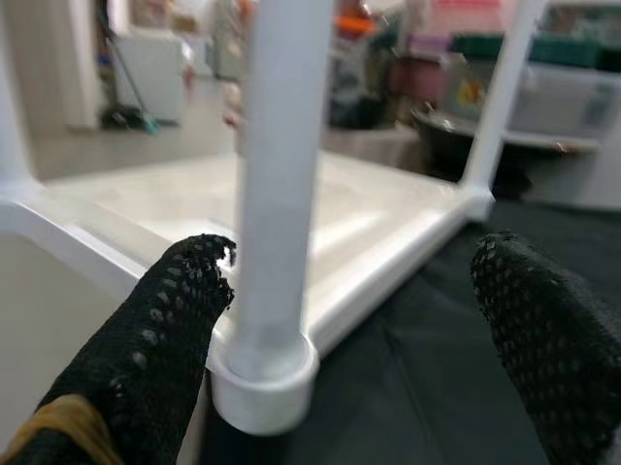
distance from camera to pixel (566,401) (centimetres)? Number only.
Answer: 6.6
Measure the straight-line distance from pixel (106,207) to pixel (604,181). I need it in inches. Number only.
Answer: 39.1
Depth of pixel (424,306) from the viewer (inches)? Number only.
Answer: 15.0
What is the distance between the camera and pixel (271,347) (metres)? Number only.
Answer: 0.184
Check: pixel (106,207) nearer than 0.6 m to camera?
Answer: yes
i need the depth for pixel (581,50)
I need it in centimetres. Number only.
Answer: 81.6
